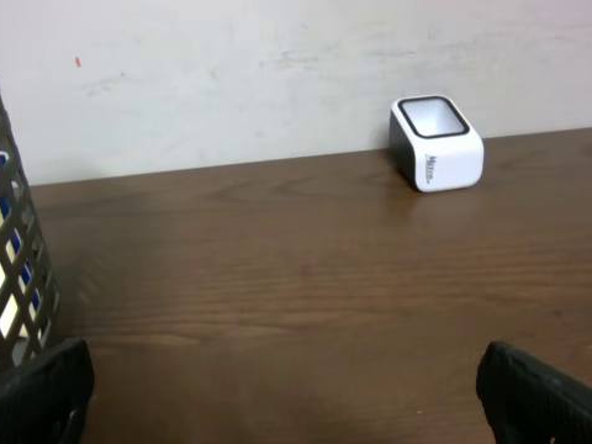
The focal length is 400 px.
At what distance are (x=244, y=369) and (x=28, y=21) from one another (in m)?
0.502

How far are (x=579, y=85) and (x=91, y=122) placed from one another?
73.9 cm

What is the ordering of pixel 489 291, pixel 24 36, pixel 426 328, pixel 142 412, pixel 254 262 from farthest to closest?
pixel 24 36 > pixel 254 262 > pixel 489 291 > pixel 426 328 > pixel 142 412

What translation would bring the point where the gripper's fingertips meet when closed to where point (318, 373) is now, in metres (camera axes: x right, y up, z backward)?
(0.020, -0.073, -0.188)

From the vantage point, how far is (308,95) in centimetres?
58.0

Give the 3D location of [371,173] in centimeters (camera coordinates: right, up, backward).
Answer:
(10.3, 6.6, -55.2)

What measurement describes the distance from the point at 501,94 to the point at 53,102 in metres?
0.655

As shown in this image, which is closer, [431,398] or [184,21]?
[431,398]

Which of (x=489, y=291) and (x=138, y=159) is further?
(x=138, y=159)

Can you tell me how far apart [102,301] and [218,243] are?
126 mm

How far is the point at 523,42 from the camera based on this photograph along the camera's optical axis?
587mm

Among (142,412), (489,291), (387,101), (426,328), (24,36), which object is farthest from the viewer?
(387,101)

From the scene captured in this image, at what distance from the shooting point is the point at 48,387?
7.6cm

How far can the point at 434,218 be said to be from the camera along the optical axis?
1.463 ft

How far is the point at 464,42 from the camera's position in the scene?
574 mm

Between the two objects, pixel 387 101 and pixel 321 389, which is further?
pixel 387 101

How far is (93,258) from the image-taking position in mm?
413

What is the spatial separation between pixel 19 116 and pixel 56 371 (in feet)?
1.947

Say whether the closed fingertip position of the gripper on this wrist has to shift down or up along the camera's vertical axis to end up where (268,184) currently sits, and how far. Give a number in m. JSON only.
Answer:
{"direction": "up", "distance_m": 0.084}

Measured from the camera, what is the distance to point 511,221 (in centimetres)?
43.4

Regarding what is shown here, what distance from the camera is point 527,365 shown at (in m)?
0.080

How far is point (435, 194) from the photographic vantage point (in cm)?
49.2

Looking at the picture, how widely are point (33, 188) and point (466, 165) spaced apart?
599 mm

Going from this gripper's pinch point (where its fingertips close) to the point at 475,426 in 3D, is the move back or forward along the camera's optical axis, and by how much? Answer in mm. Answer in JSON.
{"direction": "forward", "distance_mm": 152}

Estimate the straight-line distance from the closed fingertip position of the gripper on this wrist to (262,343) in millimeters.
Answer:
223

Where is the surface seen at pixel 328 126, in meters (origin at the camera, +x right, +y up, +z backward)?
(0.049, 0.145, -0.609)

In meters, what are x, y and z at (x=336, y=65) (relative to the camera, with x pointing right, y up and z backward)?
(0.056, 0.219, -0.564)
